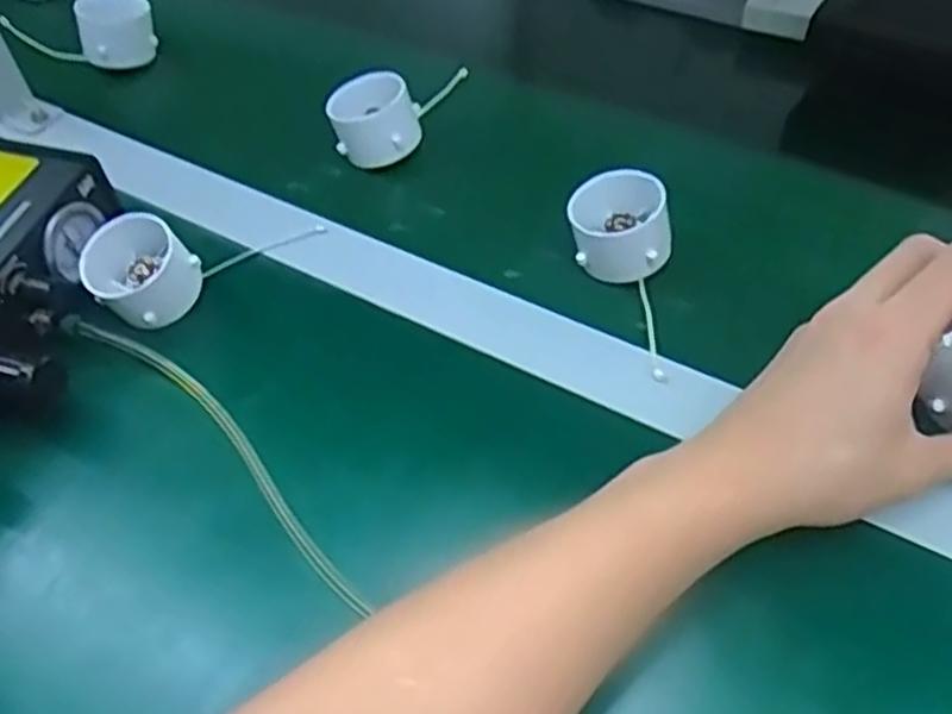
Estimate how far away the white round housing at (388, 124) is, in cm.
56.1
